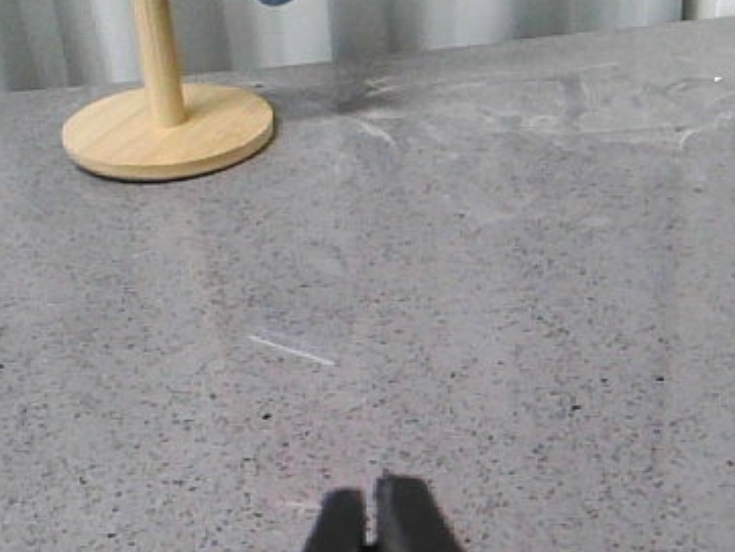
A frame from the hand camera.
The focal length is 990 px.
camera range to the surface at (369, 170) - 551 mm
camera range to the surface at (55, 9) - 719 mm
foreground pick, the surface at (418, 271) vs the surface at (406, 461) - The surface at (406, 461)
the surface at (391, 210) distance to camera - 506 mm
farther one between the surface at (257, 290) and the surface at (318, 202) - The surface at (318, 202)
